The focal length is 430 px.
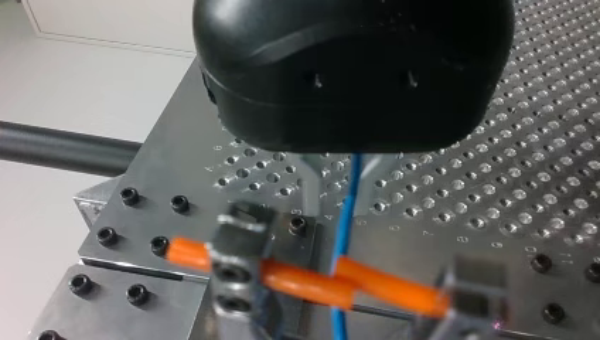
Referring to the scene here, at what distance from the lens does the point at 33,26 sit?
154.7 cm

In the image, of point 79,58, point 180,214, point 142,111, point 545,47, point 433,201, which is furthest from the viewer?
point 79,58

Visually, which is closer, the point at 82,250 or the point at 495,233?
the point at 82,250

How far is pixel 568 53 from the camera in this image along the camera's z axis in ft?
1.34

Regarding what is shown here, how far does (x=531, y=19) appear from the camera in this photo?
1.478 feet

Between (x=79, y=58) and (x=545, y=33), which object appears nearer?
(x=545, y=33)

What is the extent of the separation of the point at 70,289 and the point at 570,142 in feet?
1.13

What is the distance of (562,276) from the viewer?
24.4cm

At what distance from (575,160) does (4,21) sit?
195.4 cm

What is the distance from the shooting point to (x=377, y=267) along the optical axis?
242 millimetres

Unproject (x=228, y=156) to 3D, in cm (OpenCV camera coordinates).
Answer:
(-5.1, -1.6, 29.2)

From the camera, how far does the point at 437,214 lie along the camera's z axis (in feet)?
0.88

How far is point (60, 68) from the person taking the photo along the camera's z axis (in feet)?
4.76

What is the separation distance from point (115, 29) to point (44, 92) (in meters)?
0.33

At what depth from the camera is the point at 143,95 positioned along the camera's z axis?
1387 mm

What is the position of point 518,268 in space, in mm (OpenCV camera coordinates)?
(123, 51, 247)

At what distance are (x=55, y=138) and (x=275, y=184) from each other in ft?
0.59

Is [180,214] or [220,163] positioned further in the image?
[220,163]

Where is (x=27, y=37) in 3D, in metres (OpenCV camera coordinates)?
(-1.001, -0.515, 1.562)

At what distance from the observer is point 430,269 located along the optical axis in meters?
0.24

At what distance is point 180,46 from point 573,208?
1.45 m

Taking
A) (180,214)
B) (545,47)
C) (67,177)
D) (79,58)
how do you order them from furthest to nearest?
(79,58)
(67,177)
(545,47)
(180,214)

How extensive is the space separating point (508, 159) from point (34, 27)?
5.745 ft
